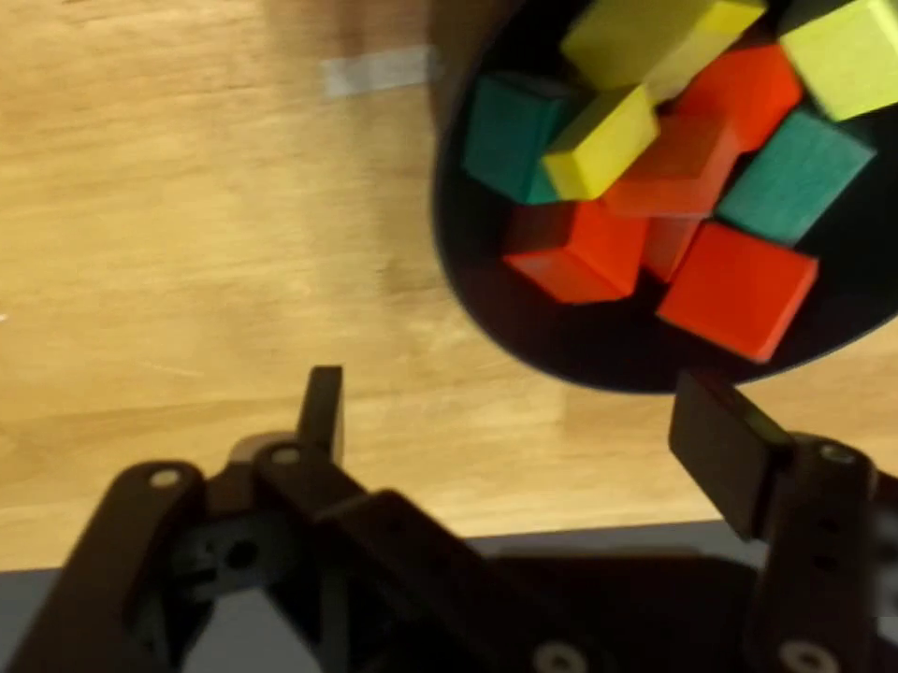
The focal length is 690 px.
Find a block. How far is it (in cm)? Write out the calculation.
Location: (737, 290)
Opposite edges: (713, 343), (761, 240)
Apparent size = √((761 - 713)² + (343 - 240)²) = 114 px
Real size ≈ 3.8 cm
Depth = focal length × real size / apparent size = 690 × 3.8 / 114 = 23.0 cm
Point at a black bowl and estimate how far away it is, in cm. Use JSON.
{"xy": [597, 350], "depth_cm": 24.7}
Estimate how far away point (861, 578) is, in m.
0.083
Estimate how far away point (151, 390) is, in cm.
34.3
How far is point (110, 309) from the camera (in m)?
0.307
